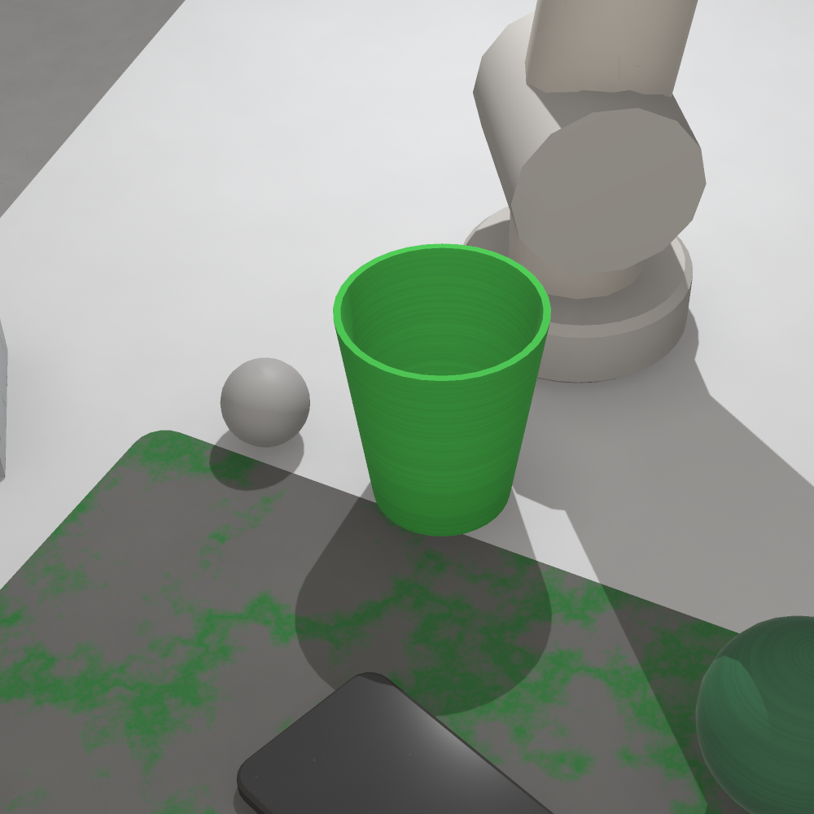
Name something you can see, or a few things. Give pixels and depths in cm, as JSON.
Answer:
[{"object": "ball", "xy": [264, 402], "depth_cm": 67.7}]

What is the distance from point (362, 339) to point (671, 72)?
17.3 cm

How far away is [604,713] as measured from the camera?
0.594 m

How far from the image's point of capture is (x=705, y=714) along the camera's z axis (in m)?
0.538

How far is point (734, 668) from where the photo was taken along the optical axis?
531 millimetres

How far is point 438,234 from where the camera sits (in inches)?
32.36

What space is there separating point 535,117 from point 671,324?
0.423 feet

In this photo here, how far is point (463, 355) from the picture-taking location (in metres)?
0.675

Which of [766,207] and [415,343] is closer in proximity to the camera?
[415,343]

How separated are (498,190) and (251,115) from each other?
161 millimetres

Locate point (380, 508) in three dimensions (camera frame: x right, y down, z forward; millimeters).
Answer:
(-11, 44, 673)

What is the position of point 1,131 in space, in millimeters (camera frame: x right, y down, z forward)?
(-597, -405, 2300)

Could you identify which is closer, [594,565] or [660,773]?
[660,773]

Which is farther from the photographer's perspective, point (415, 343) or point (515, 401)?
point (415, 343)

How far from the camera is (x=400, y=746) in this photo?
1.883ft

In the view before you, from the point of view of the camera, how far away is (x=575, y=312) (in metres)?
0.717

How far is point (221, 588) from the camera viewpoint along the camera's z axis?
0.642 m

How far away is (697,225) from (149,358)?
0.295 metres
